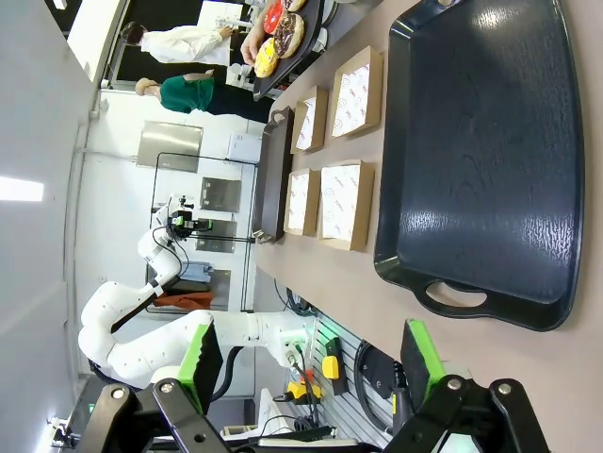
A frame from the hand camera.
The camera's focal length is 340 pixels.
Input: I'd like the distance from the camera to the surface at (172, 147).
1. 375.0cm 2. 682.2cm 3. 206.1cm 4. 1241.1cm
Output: 1. 375.0cm
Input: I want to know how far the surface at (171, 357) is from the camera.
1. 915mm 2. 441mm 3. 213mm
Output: 1. 915mm
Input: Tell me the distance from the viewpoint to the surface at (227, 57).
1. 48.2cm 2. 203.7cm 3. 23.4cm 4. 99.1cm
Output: 2. 203.7cm
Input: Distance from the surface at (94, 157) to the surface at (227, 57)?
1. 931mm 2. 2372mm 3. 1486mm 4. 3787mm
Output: 2. 2372mm
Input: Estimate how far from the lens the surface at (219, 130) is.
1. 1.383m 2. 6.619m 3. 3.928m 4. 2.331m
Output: 3. 3.928m
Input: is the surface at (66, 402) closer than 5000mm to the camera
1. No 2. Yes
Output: 2. Yes
